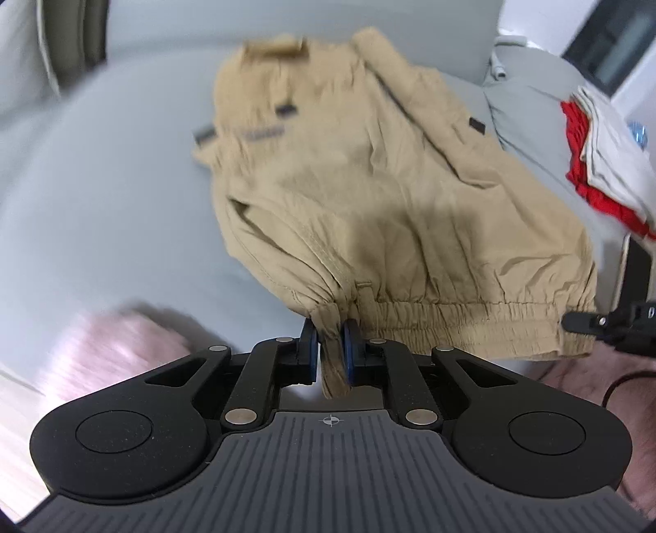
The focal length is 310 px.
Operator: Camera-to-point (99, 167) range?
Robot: 238 mm
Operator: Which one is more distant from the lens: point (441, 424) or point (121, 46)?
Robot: point (121, 46)
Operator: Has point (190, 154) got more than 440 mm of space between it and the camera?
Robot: no
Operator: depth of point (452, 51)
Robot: 510 mm
